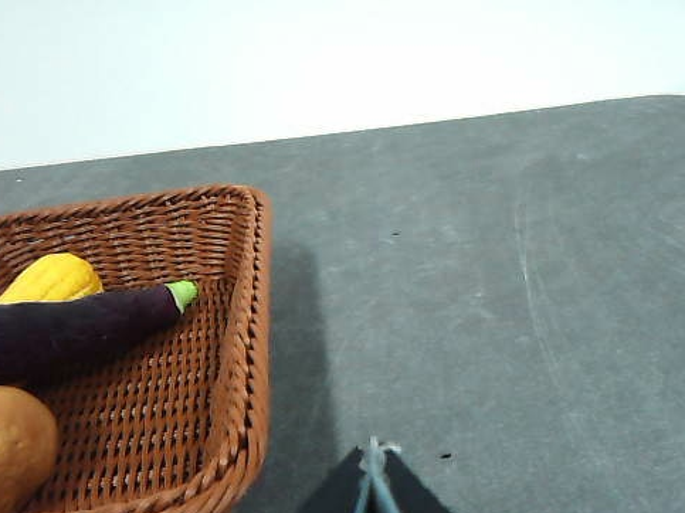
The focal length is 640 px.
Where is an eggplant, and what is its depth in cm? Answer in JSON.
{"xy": [21, 340], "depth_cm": 28.5}
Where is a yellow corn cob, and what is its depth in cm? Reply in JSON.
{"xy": [60, 277], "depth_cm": 35.1}
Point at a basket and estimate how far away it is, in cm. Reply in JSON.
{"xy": [163, 424], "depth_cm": 30.9}
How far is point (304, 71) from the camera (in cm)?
66.2
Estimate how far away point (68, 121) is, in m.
0.666
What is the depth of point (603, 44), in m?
0.676
